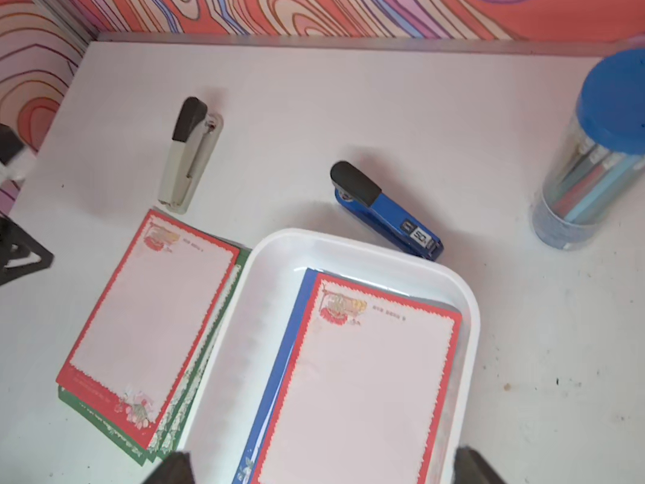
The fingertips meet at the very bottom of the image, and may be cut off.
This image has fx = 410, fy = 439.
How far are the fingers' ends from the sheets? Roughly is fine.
364 millimeters
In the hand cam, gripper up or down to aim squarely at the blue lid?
up
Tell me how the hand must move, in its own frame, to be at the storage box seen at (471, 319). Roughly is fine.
right 133 millimeters, then down 140 millimeters, then forward 244 millimeters
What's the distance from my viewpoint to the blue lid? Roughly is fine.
261 millimeters
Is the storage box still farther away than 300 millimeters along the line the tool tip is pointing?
no
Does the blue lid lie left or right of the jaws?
right
